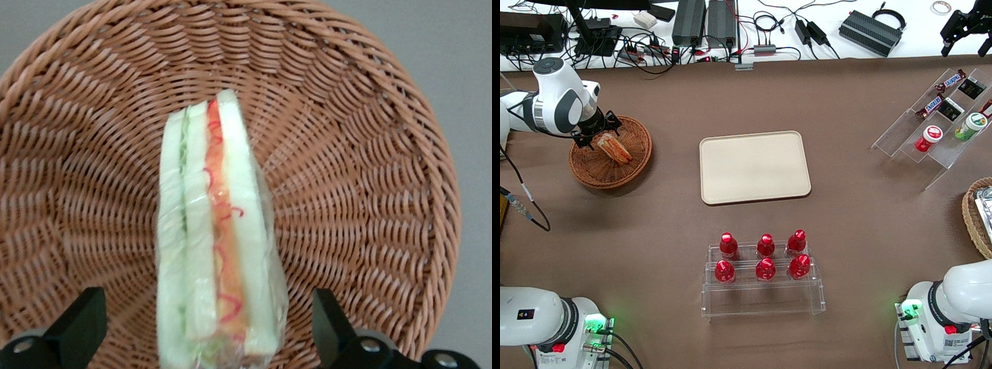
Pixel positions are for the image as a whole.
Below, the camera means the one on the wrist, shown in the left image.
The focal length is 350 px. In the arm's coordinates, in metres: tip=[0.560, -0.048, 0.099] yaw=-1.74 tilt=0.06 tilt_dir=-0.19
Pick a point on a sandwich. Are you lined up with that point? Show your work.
Sandwich: at (216, 250)
Spot straight below the gripper: (212, 294)
Offset right in the image: about 0.003 m
Offset up in the image: about 0.025 m
Image right, in the arm's axes = (cos(yaw), sin(yaw)) = (cos(-1.74), sin(-1.74)) = (-0.168, -0.986)
Image up, in the arm's axes = (-sin(yaw), cos(yaw)) = (0.986, -0.168)
Move = offset right * image right + offset up * image up = 0.003 * (-0.168, -0.986) + 0.025 * (0.986, -0.168) = (0.024, -0.007) m
Goal = tip + move = (0.560, -0.048) + (0.024, -0.007) = (0.584, -0.055) m
Length of the move = sqrt(0.024^2 + (-0.007)^2) = 0.025 m
Lined up (within 0.02 m)? 0.025 >= 0.02, so no
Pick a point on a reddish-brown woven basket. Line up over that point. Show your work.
Reddish-brown woven basket: at (362, 140)
Spot straight below the gripper: (212, 294)
Offset right in the image: about 0.095 m
Offset up in the image: about 0.071 m
Image right, in the arm's axes = (cos(yaw), sin(yaw)) = (cos(-1.74), sin(-1.74)) = (-0.168, -0.986)
Image up, in the arm's axes = (-sin(yaw), cos(yaw)) = (0.986, -0.168)
Move = offset right * image right + offset up * image up = 0.095 * (-0.168, -0.986) + 0.071 * (0.986, -0.168) = (0.054, -0.106) m
Goal = tip + move = (0.560, -0.048) + (0.054, -0.106) = (0.614, -0.154) m
Length of the move = sqrt(0.054^2 + (-0.106)^2) = 0.119 m
Already lined up (within 0.02 m)? 0.119 >= 0.02, so no
